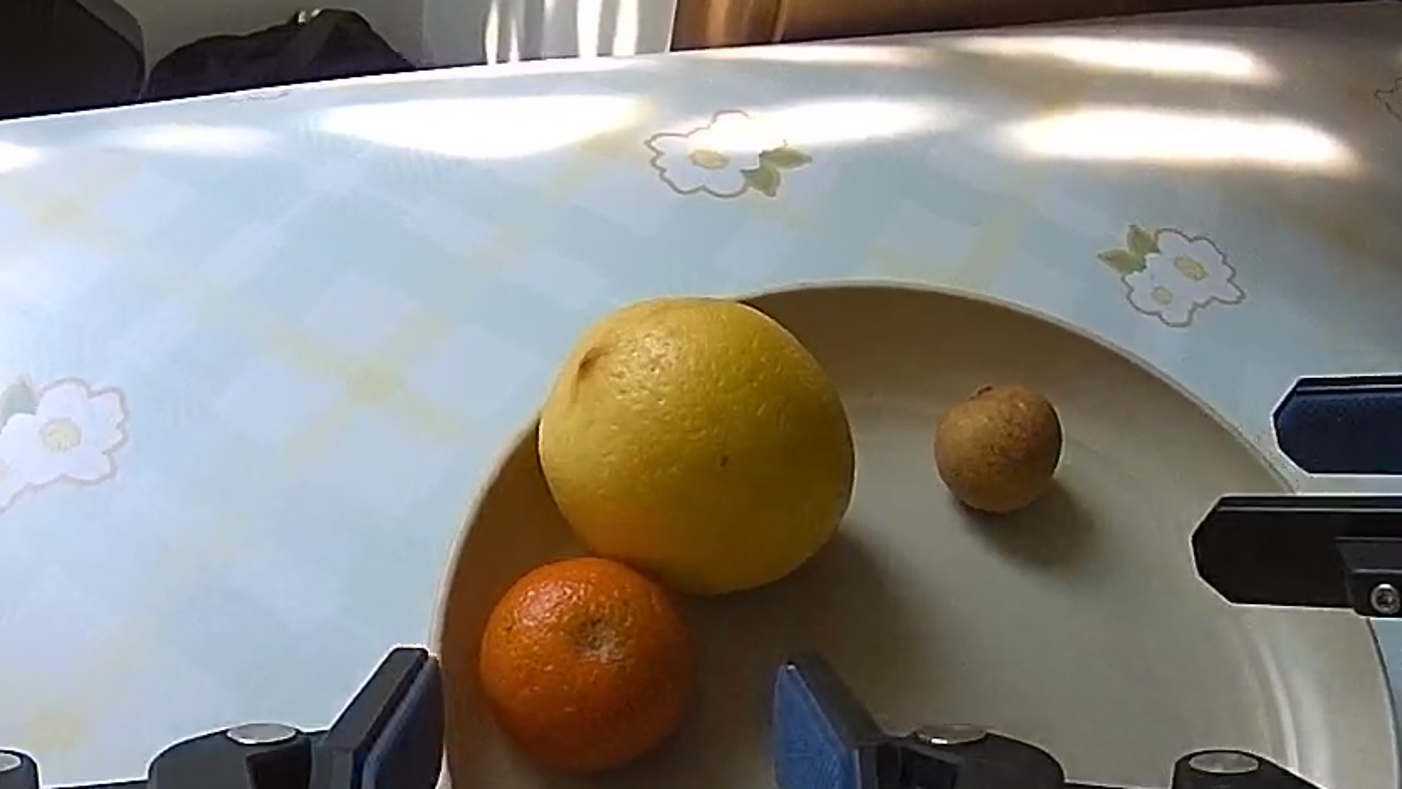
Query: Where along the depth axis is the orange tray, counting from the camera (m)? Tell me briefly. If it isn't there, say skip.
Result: skip
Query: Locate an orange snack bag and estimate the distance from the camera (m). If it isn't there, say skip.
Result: skip
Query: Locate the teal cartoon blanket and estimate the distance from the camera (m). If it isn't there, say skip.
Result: skip
Query: How much jaw opening does the small orange require (m)? Tell me briefly. If it isn't there, say skip.
Result: Somewhere near 0.038 meters.
